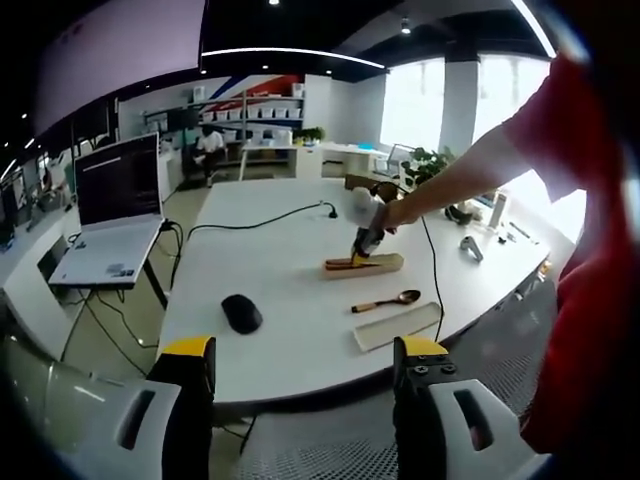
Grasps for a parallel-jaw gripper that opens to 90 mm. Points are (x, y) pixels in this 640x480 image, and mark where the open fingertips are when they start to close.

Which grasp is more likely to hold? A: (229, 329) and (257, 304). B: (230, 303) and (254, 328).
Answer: A

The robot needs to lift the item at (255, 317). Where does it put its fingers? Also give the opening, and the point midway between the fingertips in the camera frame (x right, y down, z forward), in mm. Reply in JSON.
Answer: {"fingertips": [[225, 326], [257, 304]], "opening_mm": 87, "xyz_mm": [-150, 147, 397]}

